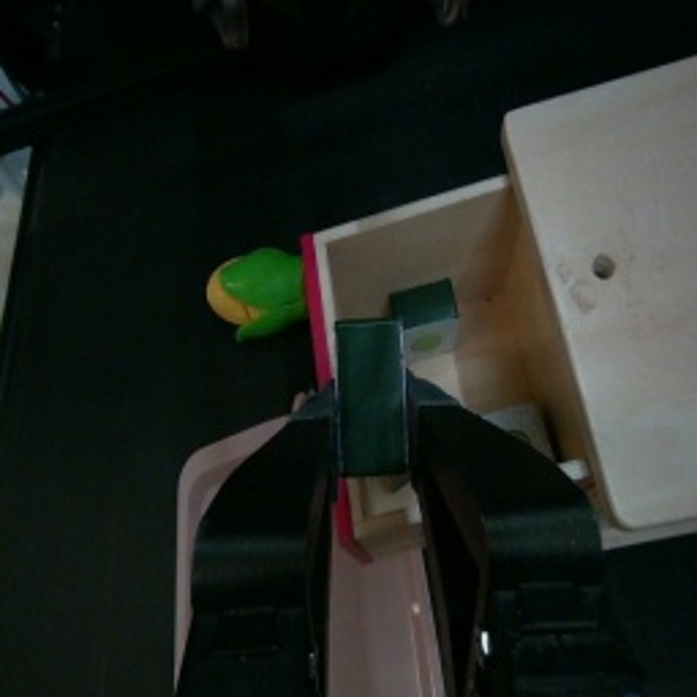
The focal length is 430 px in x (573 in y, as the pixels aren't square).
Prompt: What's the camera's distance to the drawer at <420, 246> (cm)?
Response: 22.0

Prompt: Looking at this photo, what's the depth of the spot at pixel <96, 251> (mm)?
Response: 368

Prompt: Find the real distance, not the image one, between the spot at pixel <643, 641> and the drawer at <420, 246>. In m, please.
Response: 0.186

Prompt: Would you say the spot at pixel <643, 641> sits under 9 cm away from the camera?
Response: No

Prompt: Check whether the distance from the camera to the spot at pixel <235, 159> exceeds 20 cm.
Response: Yes

